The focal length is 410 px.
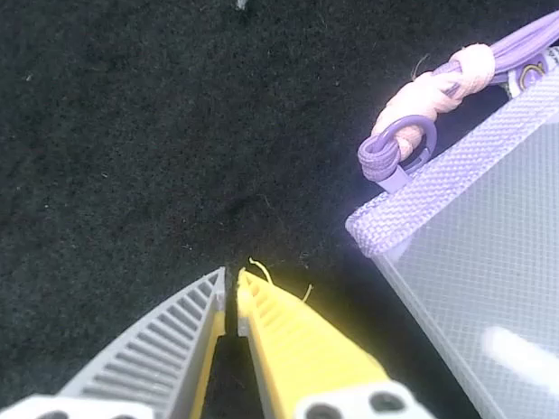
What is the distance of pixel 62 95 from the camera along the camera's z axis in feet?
0.512

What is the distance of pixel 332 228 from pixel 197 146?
63 millimetres

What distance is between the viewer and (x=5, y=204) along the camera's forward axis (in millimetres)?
153

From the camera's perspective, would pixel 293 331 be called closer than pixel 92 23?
Yes

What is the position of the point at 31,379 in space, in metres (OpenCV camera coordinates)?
(-0.093, 0.064, 0.152)

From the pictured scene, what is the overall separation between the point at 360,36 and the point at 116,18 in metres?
0.098

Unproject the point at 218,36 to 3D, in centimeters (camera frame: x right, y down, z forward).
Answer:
(-2.4, -6.9, 16.1)

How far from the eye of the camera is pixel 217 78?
16.1 cm

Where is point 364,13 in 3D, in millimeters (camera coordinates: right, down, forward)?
(35, -80, 166)

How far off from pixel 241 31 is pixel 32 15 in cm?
8.2

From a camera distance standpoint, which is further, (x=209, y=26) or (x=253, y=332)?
(x=209, y=26)

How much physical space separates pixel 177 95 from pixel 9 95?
0.210 feet

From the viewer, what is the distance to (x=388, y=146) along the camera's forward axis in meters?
0.149

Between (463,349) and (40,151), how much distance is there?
17.6cm

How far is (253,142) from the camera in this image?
0.529 feet

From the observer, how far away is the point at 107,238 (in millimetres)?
156

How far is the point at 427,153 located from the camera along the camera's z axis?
156 millimetres

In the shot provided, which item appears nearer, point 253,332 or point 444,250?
point 253,332

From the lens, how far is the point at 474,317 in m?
0.155

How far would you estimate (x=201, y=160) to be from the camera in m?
0.160
